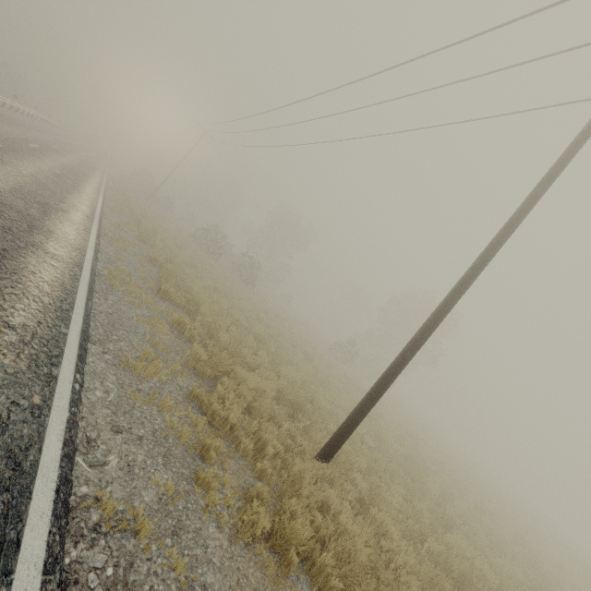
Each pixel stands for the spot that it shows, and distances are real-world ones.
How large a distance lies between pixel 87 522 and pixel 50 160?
63.4 feet

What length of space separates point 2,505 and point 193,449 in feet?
7.62

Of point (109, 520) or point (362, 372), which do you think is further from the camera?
point (362, 372)

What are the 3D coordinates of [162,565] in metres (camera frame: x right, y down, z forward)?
(-1.22, 2.49, 2.72)

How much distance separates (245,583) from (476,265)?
635 centimetres

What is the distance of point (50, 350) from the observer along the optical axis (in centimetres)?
389

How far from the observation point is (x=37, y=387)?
10.7 feet

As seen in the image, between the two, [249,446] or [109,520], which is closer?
[109,520]

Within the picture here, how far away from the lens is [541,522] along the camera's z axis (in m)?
26.6

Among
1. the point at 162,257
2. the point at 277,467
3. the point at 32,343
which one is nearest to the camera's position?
the point at 32,343

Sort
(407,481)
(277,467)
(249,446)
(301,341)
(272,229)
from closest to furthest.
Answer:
(249,446) < (277,467) < (407,481) < (301,341) < (272,229)

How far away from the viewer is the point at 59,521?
2.42 meters

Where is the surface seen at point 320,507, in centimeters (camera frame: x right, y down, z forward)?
(48, 400, 558)

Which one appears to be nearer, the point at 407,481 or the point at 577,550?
the point at 407,481

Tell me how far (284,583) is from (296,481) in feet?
4.83

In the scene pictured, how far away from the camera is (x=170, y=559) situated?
9.38 ft

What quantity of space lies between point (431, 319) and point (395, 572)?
14.8 feet

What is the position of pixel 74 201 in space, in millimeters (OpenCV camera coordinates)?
(-8689, -3682, 11609)

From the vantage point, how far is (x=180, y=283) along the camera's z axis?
39.2 feet

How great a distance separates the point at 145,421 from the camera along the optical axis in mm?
4227

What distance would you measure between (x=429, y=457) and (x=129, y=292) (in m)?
17.8
